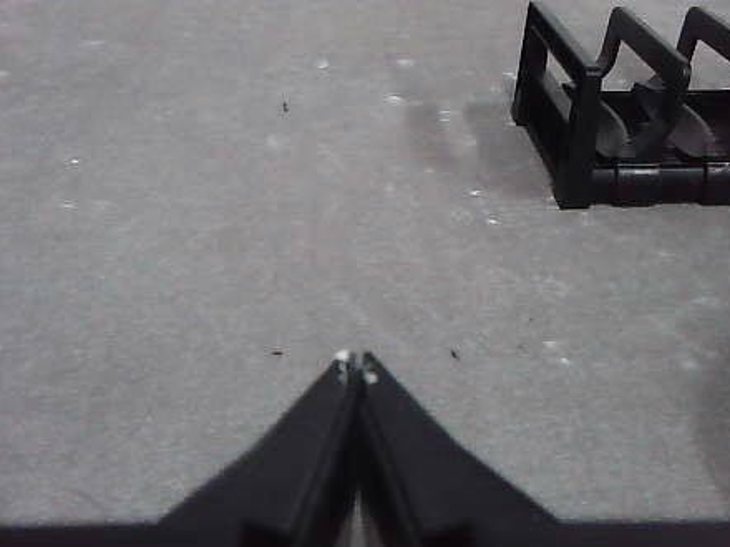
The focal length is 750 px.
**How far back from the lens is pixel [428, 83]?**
0.547 metres

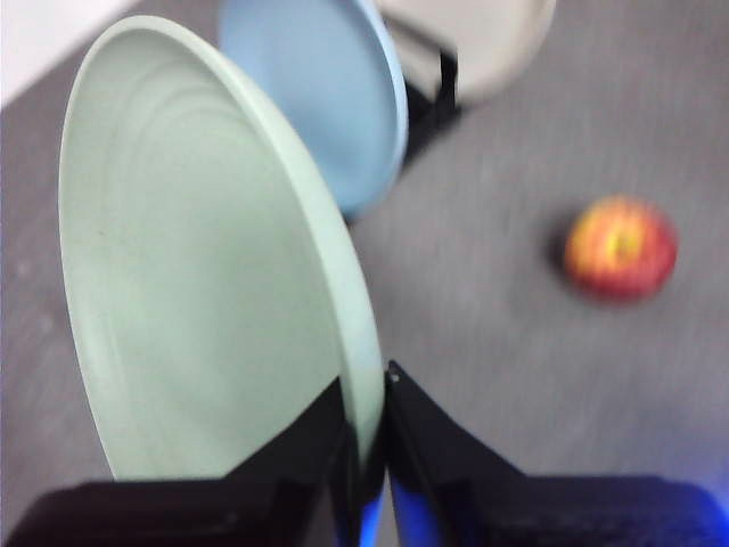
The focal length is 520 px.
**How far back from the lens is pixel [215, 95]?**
0.154 metres

